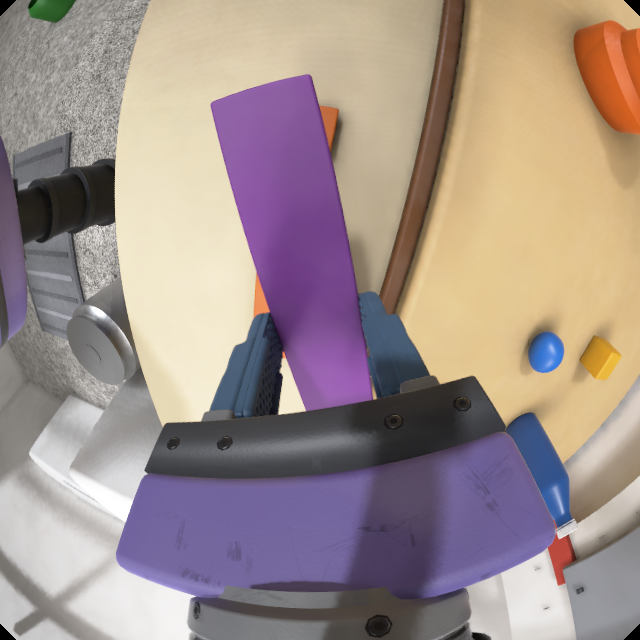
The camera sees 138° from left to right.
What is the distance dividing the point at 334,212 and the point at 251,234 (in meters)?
0.042

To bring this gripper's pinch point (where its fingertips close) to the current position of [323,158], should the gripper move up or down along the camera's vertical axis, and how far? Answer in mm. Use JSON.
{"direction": "up", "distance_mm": 76}

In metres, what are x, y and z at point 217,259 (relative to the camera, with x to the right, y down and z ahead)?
(-0.105, -0.062, 0.253)

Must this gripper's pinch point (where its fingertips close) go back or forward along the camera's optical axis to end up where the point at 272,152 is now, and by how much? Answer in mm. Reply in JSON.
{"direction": "back", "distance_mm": 49}

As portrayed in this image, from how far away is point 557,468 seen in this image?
22.8 centimetres

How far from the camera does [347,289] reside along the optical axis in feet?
0.458

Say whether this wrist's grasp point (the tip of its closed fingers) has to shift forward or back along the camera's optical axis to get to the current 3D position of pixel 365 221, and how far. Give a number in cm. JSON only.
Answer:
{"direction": "forward", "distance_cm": 7.7}

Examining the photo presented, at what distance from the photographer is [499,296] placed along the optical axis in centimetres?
23.0

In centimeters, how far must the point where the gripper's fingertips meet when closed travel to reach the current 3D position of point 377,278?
12.8

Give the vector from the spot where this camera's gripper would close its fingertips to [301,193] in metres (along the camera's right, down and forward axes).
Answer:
(-0.008, -0.061, -0.039)

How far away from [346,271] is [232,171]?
7.6cm

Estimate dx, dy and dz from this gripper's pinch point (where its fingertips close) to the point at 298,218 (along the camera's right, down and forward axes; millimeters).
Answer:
(-10, -51, -33)

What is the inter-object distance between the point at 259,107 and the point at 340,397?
17.9cm

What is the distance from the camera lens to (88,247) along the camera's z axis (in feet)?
3.492

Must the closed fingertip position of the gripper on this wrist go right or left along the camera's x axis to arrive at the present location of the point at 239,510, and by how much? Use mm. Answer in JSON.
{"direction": "left", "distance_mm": 16}

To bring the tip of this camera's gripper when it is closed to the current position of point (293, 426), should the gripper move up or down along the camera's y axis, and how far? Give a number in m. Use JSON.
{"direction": "down", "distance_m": 0.025}

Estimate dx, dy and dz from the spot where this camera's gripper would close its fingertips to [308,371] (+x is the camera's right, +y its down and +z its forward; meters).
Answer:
(-0.007, 0.031, 0.013)

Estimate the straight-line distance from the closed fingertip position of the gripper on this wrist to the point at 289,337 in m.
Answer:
0.019

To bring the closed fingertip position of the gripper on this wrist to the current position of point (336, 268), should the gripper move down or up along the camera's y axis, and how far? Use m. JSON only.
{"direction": "up", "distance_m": 0.028}

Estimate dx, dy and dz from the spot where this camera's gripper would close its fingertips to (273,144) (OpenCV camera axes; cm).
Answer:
(-2.1, -8.2, -5.1)
